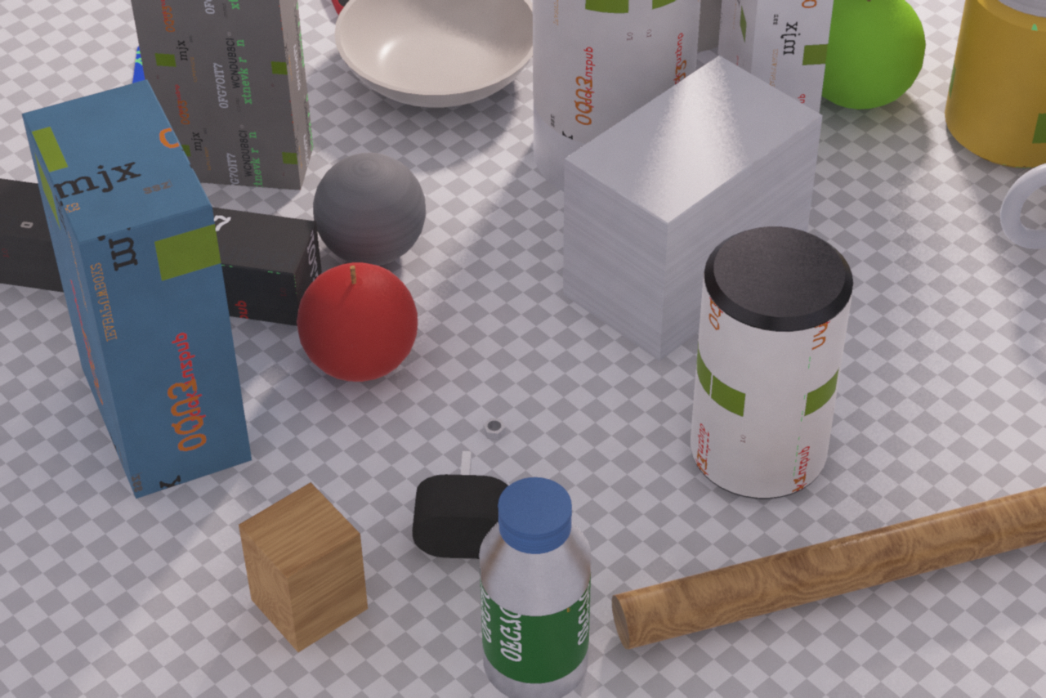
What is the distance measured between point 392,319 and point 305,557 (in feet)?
0.515

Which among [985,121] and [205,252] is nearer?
[205,252]

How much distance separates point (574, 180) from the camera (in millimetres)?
997

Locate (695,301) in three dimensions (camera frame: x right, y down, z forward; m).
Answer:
(0.087, -0.024, 1.022)

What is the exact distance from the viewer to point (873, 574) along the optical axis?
913 mm

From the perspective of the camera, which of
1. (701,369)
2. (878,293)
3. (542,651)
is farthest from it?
(878,293)

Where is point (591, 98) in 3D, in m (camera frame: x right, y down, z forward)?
(0.036, -0.131, 1.061)

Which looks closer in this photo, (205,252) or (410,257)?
(205,252)

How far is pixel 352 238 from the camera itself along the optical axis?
104.1 centimetres

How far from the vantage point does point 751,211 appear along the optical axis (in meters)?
1.014

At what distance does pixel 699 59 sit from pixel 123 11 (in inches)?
13.80

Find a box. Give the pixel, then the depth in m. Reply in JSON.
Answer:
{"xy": [141, 284], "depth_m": 0.877}

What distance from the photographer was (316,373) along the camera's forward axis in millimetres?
1024

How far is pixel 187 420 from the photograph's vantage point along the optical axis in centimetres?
94.6

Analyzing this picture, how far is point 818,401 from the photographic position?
922 millimetres

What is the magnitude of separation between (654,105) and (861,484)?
216 mm

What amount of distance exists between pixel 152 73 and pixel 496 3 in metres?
0.231

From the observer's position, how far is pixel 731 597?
2.945ft
